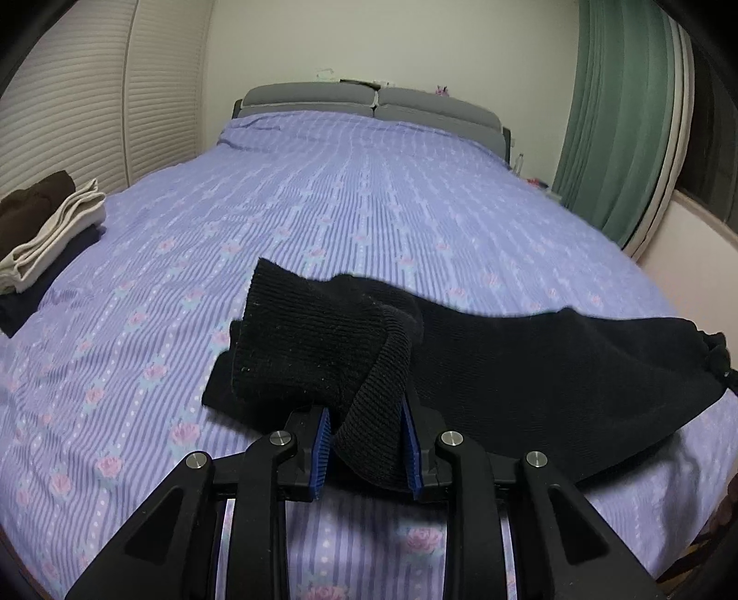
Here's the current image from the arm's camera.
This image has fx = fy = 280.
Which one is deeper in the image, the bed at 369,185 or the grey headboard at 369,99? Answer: grey headboard
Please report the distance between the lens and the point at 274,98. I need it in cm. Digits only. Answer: 142.6
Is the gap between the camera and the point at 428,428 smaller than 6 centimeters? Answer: nope
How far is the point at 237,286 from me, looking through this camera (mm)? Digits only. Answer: 260
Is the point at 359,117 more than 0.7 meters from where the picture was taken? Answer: yep
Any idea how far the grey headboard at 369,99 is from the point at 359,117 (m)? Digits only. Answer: 0.343
